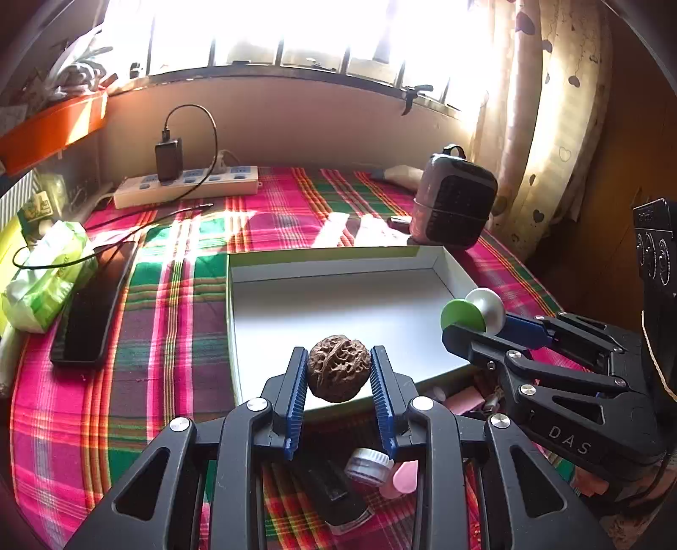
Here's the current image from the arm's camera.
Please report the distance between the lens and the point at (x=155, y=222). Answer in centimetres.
28.4 cm, roughly.
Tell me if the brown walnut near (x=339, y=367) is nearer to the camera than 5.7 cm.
No
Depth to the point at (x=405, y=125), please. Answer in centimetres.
Approximately 52.6 cm.
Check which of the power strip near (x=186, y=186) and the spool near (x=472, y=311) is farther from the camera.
I think the power strip.
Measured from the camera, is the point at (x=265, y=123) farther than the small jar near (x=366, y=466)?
Yes
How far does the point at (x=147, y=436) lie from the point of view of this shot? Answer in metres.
0.120 m, roughly.
